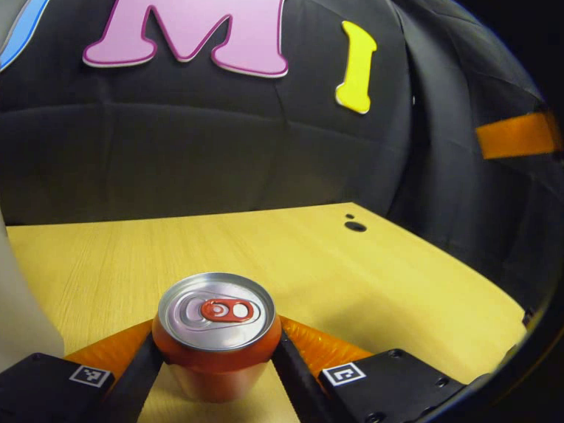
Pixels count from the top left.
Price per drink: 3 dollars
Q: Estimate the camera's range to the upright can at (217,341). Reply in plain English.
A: Close to 87 millimeters.
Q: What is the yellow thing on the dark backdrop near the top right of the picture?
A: a letter I
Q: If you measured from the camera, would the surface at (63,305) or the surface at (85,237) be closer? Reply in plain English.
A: The closer one is the surface at (63,305).
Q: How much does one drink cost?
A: 3 dollars
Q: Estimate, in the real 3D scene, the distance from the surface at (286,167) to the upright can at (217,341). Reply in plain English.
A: I get 476 millimeters.
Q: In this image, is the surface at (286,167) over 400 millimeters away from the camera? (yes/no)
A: Yes
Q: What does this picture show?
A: A gripper with orange and black fingers is around a red drink can on a light wooden table, with colorful letters on a black backdrop behind it.
